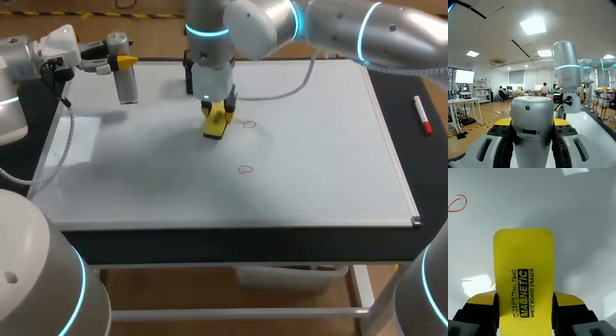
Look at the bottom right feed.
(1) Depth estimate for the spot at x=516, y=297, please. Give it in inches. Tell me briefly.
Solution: About 3.7 in from the camera.
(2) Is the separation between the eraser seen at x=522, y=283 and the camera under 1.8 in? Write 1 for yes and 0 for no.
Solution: 0
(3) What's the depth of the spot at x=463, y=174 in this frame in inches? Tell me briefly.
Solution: Somewhere near 5.9 in.
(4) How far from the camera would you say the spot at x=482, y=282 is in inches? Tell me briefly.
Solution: 6.3 in.
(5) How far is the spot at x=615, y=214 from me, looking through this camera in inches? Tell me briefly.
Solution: Maybe 6.2 in.
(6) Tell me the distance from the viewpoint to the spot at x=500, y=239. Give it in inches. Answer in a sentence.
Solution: It's 3.8 in away.
